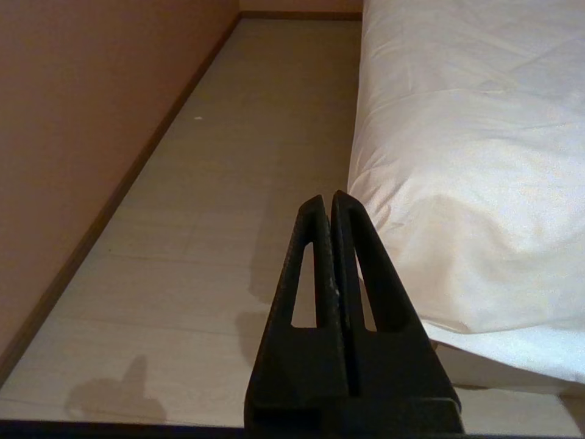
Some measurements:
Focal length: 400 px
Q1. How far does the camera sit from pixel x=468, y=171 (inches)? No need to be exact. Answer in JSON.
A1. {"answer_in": 17}

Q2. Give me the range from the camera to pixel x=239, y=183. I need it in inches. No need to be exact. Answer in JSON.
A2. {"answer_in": 49}

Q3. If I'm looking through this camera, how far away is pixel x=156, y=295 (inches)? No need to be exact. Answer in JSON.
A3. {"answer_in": 38}

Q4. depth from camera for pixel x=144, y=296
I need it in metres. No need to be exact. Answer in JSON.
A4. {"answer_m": 0.98}

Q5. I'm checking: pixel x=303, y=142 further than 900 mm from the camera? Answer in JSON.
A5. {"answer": true}

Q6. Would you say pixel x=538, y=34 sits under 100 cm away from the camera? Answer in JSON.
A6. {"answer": true}

